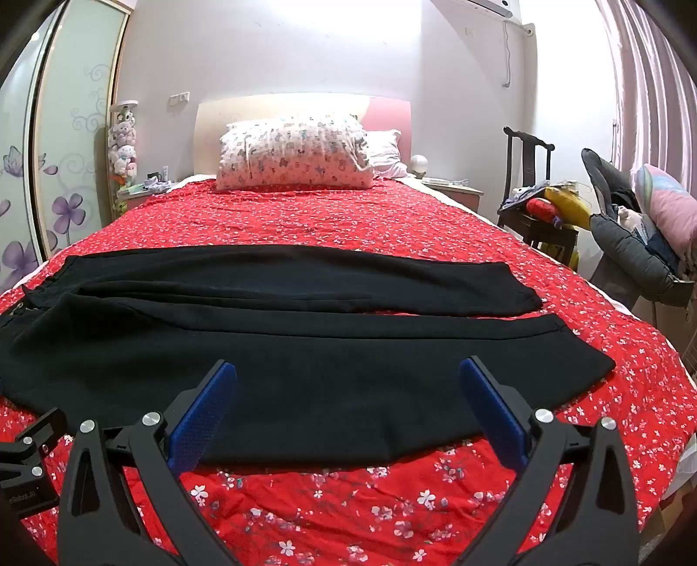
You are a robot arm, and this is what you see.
Question: which one closer to camera, pixel x=304, y=190 or pixel x=430, y=232?
Answer: Pixel x=430, y=232

Question: Say how much deeper pixel x=322, y=98 sits than pixel x=371, y=238.
Answer: Roughly 0.918 meters

Question: Using depth, how far is pixel x=442, y=153 from pixel x=489, y=132?
Answer: Roughly 0.515 meters

Question: Let me know whether pixel x=268, y=218 is farther from the camera than 0.3 meters.
Answer: Yes

Question: From this vantage point, how far off is pixel x=442, y=153?
Answer: Roughly 1.764 meters

Question: Calculate the distance from pixel x=268, y=218 to pixel x=430, y=232.
Answer: Roughly 0.415 meters

Question: How far does the camera sit from pixel x=489, y=132?
Answer: Roughly 1.719 meters

